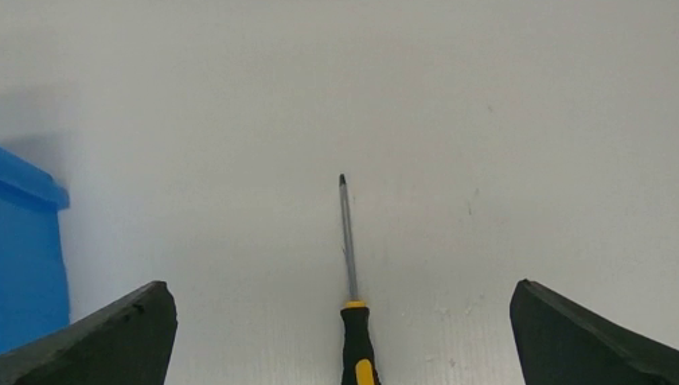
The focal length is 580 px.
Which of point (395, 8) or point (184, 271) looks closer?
point (184, 271)

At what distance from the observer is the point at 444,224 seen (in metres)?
0.439

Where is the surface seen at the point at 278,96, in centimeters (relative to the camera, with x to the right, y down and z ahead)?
(-4.8, -7.7, 47.3)

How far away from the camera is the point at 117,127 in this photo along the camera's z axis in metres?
0.477

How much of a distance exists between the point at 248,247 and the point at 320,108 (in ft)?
0.406

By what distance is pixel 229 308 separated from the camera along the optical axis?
0.435m

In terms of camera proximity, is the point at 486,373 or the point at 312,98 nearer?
the point at 486,373

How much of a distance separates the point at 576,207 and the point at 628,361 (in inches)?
14.66

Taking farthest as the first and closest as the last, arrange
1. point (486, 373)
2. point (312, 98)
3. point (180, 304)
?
point (312, 98) > point (180, 304) > point (486, 373)

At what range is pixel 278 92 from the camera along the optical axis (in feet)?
1.554

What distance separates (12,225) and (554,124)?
0.397 metres

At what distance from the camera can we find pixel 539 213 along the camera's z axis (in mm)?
436

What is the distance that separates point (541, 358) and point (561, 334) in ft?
0.047

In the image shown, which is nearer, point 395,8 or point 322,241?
point 322,241

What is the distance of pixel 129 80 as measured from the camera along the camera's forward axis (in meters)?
0.486

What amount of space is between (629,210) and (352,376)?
9.50 inches

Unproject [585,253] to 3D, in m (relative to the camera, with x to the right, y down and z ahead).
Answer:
(0.184, 0.046, 0.427)

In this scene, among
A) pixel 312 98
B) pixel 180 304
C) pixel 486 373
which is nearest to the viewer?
pixel 486 373

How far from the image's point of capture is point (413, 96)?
0.465 m

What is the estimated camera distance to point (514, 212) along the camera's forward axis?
0.438 m

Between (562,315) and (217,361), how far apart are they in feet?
1.163

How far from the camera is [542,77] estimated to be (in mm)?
462

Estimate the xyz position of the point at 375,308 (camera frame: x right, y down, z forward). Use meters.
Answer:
(0.027, 0.087, 0.428)
